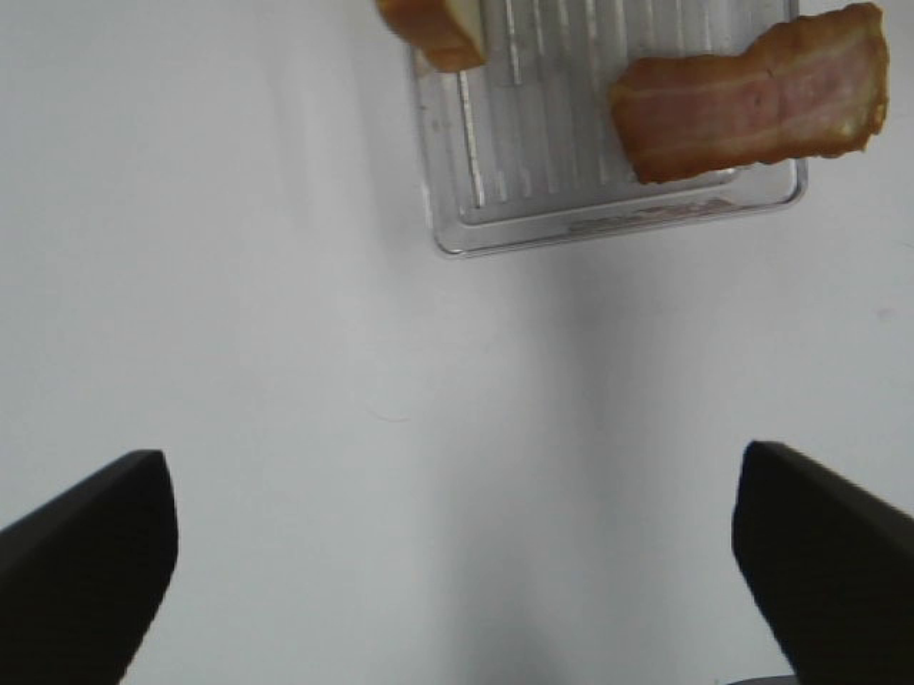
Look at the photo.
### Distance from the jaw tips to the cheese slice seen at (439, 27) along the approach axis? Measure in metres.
0.131

